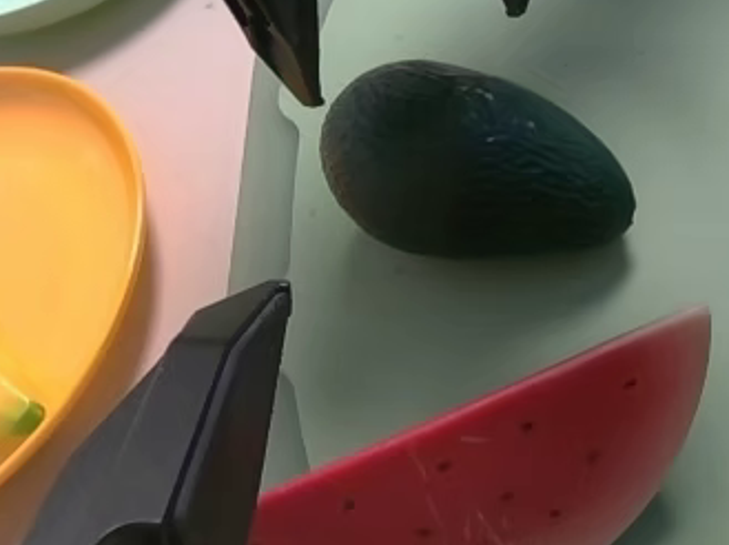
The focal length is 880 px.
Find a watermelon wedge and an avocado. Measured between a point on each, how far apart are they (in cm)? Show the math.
Watermelon wedge: pixel (475, 488), depth ≈ 19.0 cm
Avocado: pixel (475, 165), depth ≈ 23.9 cm
Difference across the image ≈ 7.7 cm
Depth difference = 23.9 - 19.0 = 4.9 cm
Total distance = sqrt(difference across the image^2 + depth difference^2) = sqrt(7.7^2 + 4.9^2) = 9.1 cm
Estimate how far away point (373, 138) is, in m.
0.244
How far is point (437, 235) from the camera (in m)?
0.260
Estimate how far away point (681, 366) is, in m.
0.189
